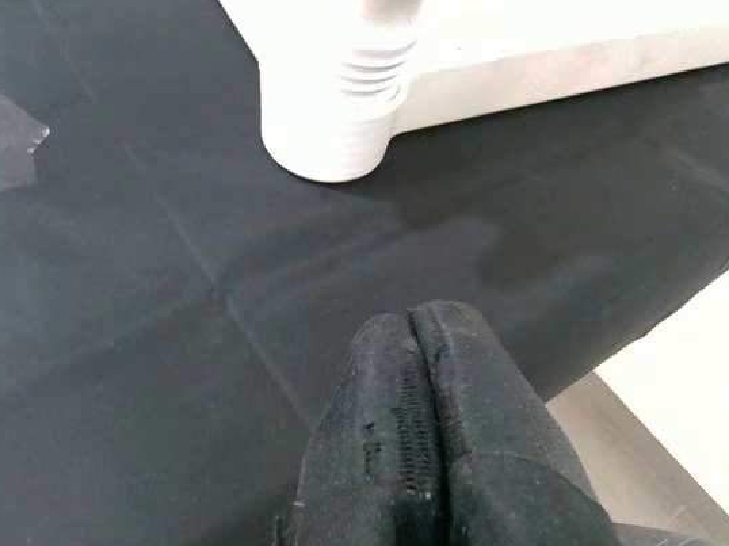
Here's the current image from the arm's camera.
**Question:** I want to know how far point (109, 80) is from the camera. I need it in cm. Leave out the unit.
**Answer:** 22.3

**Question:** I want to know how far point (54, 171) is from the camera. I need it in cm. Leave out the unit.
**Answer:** 19.3

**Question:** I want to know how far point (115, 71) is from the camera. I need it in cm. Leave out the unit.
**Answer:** 22.7

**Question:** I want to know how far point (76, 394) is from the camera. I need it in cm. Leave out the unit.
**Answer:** 15.4

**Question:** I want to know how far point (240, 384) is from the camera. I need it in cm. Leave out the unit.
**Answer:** 16.8

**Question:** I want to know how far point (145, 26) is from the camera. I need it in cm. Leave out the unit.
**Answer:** 24.7

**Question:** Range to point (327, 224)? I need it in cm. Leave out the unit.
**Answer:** 21.0

